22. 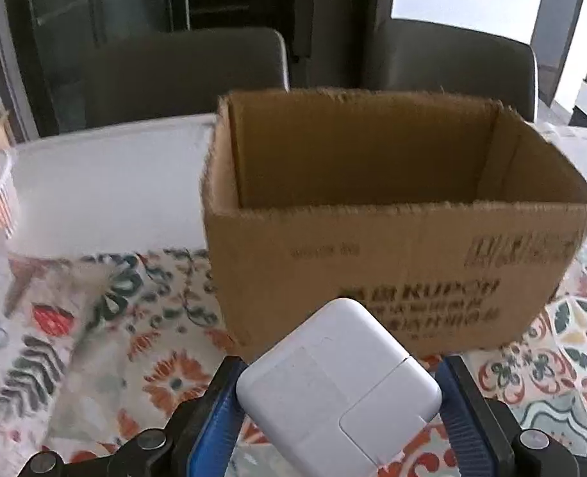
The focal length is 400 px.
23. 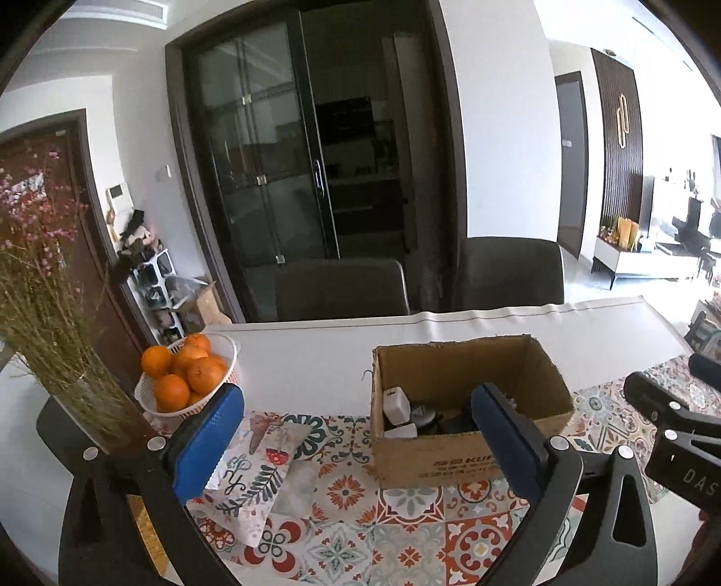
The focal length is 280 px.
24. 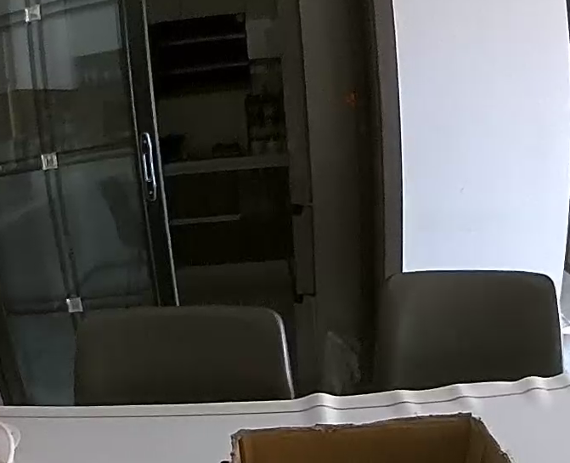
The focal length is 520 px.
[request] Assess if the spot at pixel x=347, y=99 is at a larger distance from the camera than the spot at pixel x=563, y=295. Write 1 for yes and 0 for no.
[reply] 0
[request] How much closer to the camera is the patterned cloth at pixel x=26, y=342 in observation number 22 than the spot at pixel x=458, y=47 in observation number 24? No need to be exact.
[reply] 119 cm
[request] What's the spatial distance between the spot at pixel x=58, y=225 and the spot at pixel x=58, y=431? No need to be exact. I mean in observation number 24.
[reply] around 107 cm
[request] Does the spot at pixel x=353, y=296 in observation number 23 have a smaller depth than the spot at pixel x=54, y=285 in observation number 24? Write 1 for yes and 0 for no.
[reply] 1
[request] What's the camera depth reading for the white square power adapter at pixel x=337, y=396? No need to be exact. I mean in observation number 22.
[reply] around 9 cm
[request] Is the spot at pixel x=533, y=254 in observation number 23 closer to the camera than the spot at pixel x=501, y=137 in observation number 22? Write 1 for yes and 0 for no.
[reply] 0
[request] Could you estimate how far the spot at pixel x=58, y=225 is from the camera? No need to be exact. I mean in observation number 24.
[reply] around 162 cm
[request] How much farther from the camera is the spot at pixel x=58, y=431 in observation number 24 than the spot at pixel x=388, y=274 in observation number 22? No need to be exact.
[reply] 48 cm
